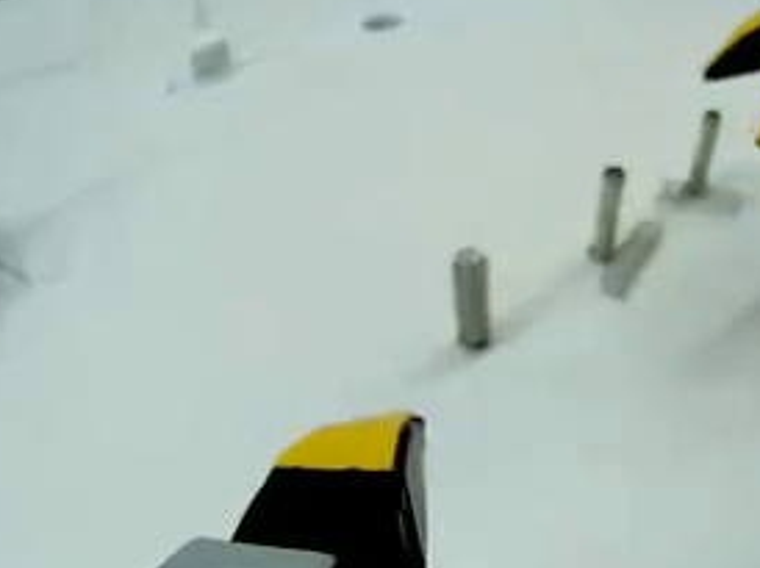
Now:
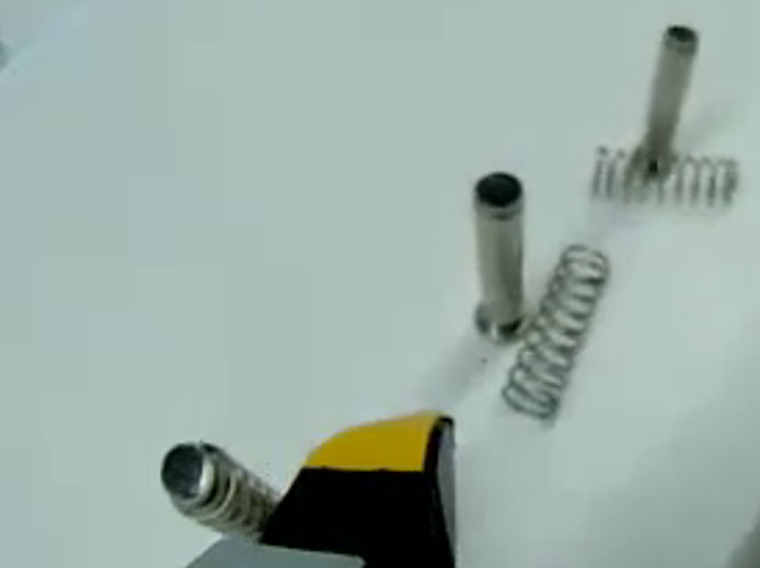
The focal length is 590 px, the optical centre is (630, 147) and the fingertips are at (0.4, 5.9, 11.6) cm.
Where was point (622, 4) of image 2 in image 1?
[687, 84]
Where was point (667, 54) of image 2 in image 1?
[705, 127]
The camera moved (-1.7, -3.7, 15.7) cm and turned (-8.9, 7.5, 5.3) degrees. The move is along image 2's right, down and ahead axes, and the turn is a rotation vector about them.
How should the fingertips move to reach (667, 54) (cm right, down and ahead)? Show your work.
Same point in image 1: (705, 127)
Lens distortion: small
With the camera's turn undone = (705, 127) rotated by (8.9, -7.5, -5.3) degrees = (622, 31)
Disparity in x = 622 - 667 = -45 px
Pixels from centre = 622 - 630 = -8 px
Depth = (focal length × move right - pixels from centre × move ahead) / disparity = (590 × (-1.7) - (-8) × 15.7) / (-45) = (-1003 - (-125.6)) / (-45) = -877.4 / (-45) = 19.5 cm
Right of the camera = (x - centre x) × depth / focal length = (667 - 630) × 19.5 / 590 = 1.2 cm
Down from the camera = (y - centre y) × depth / focal length = (54 - 147) × 19.5 / 590 = -3.1 cm
Offset = (right, down, depth) - fingertips = (1.2, -3.1, 19.5) - (0.4, 5.9, 11.6) = (0.8, -9.0, 7.9) cm
Between the fingers? no
